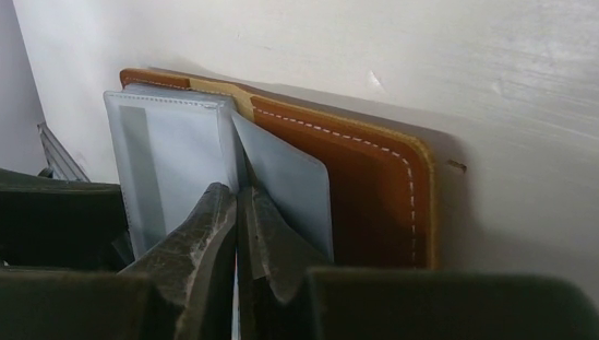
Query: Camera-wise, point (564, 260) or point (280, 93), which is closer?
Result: Point (564, 260)
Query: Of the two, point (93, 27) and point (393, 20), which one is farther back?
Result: Point (93, 27)
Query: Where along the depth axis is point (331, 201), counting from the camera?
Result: 0.117 m
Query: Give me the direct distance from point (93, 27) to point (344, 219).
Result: 0.214 m
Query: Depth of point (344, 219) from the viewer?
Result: 0.115 m
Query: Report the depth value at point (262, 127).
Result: 0.132 m
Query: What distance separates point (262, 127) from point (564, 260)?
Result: 0.078 m
